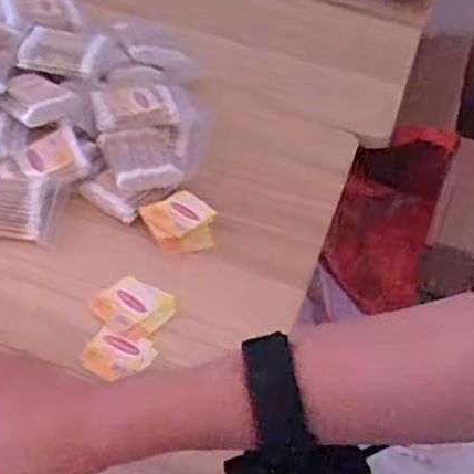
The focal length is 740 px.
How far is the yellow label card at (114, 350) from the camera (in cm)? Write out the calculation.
Opposite edges: (81, 353), (157, 353)
True span ≈ 5.5 cm
Span in pixels = 157 − 81 = 76 px
Depth = focal length × true span / span in pixels = 740 × 5.5 / 76 = 53.6 cm
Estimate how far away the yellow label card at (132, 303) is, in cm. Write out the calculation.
Opposite edges: (99, 292), (167, 322)
True span ≈ 5.7 cm
Span in pixels = √((167 − 99)² + (322 − 292)²) = 74 px
Depth = focal length × true span / span in pixels = 740 × 5.7 / 74 = 57.0 cm
